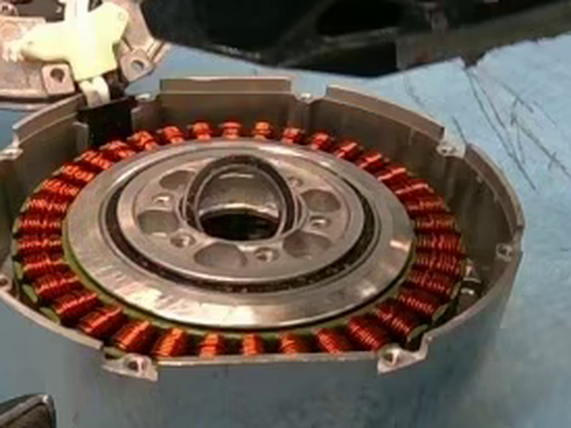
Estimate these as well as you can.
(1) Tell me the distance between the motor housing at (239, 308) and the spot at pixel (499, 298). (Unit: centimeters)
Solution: Around 3.9 centimeters
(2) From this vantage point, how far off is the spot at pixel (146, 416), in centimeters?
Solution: Around 10.9 centimeters
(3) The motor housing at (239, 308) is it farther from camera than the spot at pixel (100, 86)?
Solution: Nope
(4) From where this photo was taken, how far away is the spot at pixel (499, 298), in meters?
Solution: Around 0.124 meters
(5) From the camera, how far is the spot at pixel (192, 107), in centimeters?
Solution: Around 17.1 centimeters
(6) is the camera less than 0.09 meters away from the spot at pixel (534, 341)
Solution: Nope
